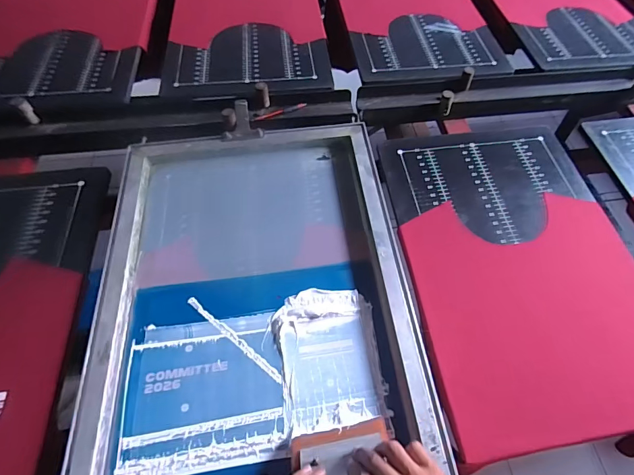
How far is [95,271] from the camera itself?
2.183 ft

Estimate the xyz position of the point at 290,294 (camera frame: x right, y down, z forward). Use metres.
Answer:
(-0.039, 0.089, 0.618)

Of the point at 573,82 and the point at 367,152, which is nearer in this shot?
the point at 367,152

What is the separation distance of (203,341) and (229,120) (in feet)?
1.40

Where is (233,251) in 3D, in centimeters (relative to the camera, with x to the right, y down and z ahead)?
(-14.1, 2.3, 67.7)

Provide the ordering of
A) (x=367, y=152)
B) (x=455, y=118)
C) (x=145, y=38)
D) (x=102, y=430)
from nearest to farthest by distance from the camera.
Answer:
(x=102, y=430) < (x=367, y=152) < (x=455, y=118) < (x=145, y=38)

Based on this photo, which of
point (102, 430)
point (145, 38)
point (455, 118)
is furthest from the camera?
point (145, 38)

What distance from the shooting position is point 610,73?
839mm

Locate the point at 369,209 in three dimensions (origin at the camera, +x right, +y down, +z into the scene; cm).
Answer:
(9.6, -4.9, 66.3)

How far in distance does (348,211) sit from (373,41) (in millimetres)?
545

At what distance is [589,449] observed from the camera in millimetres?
1062

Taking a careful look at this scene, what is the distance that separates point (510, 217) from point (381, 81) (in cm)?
45.4

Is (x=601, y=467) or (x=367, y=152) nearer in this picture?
(x=367, y=152)

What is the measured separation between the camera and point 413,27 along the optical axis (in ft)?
3.27

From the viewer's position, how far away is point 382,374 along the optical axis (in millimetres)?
542

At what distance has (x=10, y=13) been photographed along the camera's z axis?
109.6cm

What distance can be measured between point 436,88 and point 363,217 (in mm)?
389

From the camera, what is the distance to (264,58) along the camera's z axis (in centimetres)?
94.4

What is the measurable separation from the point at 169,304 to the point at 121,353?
0.292 ft

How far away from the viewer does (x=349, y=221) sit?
2.225ft

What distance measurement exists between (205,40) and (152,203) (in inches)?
20.41

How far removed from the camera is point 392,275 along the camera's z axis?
59.3 cm
